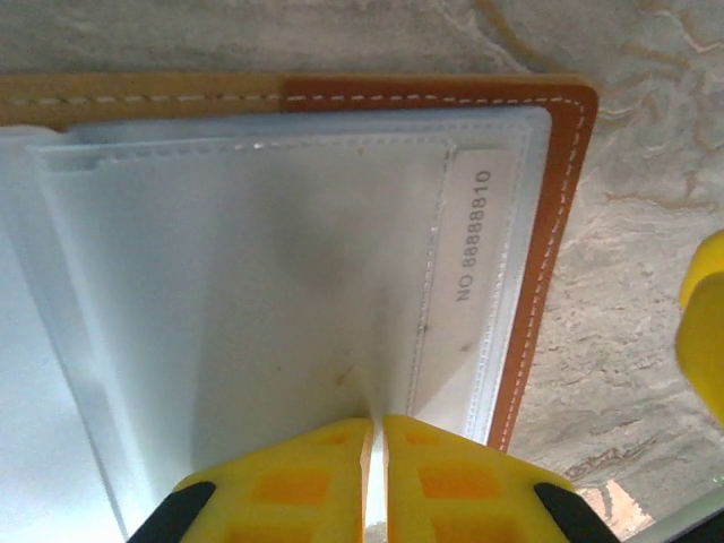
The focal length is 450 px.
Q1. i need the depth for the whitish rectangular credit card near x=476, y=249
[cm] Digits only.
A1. 8.5

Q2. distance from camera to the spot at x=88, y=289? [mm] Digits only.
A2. 62

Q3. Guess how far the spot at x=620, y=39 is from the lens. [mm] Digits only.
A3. 85

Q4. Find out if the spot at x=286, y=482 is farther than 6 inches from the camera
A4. no

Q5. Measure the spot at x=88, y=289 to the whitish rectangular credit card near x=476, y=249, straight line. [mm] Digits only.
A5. 65

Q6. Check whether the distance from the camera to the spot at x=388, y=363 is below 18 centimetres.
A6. yes

